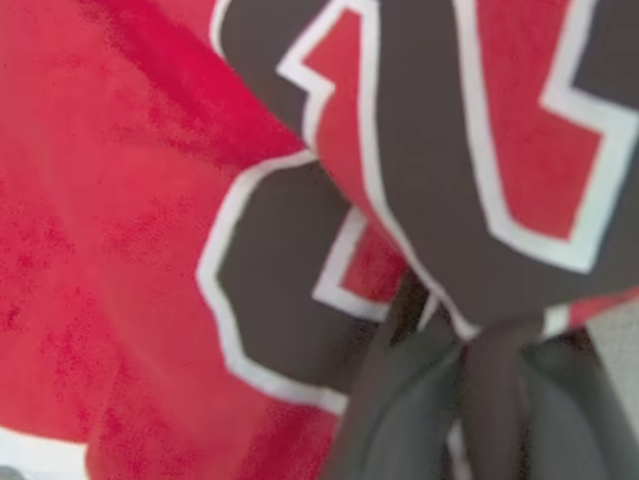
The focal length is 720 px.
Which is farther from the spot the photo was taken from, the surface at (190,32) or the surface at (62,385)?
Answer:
the surface at (62,385)
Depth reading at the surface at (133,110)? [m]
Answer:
0.142 metres
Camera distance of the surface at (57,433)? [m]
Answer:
0.170 metres
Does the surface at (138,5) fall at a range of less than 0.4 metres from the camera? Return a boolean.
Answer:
true
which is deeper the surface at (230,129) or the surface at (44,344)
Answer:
the surface at (44,344)
